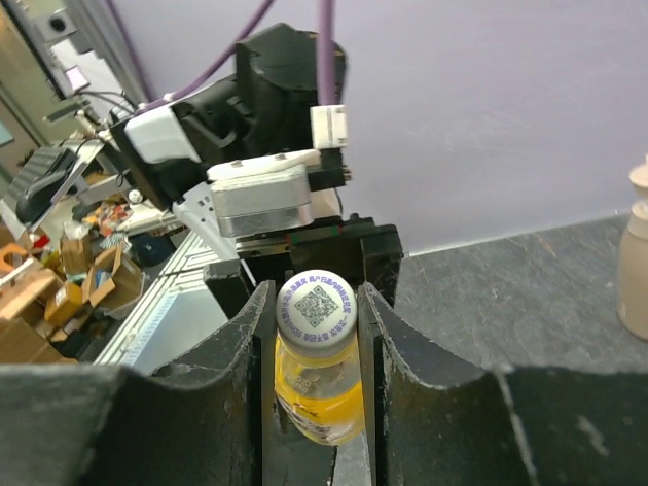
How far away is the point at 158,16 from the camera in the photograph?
0.664m

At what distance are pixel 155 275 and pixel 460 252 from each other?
8.573 feet

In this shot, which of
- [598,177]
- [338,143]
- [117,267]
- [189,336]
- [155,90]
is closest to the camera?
[338,143]

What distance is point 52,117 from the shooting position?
151.71 inches

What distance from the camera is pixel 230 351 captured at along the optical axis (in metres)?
0.087

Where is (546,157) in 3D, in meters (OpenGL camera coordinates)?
(0.383, 0.148, -0.688)

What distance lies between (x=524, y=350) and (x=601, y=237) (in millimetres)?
255

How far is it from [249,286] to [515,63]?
0.594m

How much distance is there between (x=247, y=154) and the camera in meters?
0.302

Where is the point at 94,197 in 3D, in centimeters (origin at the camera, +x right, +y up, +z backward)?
(-47.5, 9.4, -82.7)

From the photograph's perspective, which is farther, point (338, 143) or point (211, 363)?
point (338, 143)

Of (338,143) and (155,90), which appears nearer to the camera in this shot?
(338,143)

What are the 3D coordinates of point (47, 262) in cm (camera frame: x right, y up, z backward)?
(-216.0, -15.0, -312.1)

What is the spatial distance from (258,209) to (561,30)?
624 millimetres

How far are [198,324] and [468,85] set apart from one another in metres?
0.680

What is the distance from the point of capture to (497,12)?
0.579 meters

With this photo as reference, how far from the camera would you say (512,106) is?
65.0 cm

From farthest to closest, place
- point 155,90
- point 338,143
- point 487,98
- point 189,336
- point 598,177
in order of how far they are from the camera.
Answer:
point 189,336 > point 155,90 > point 598,177 > point 487,98 > point 338,143

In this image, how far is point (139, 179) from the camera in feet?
1.664

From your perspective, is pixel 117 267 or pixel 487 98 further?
pixel 117 267

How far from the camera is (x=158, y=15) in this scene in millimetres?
662

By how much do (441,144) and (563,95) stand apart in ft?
0.644

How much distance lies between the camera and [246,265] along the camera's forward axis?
0.781 feet
